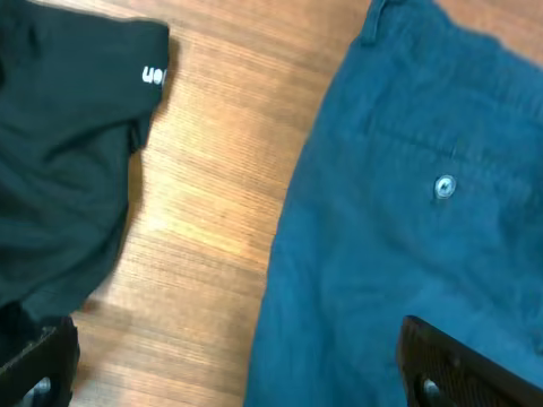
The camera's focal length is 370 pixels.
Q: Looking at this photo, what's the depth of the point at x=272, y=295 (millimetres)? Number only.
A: 241
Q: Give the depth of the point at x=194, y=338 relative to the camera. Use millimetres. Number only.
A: 237
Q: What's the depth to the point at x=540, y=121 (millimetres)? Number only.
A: 282
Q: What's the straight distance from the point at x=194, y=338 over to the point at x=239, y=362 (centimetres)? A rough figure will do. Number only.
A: 3
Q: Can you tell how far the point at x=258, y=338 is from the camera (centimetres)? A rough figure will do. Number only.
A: 24
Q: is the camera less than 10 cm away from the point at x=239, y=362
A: no
